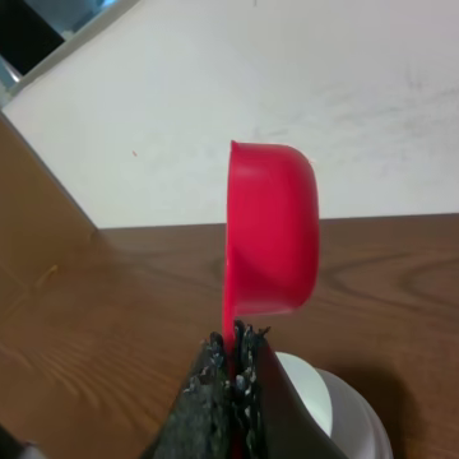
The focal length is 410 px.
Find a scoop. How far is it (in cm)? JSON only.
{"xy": [270, 250], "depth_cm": 9.5}
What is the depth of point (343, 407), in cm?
30.6
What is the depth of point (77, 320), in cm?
72.4
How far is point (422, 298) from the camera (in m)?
0.397
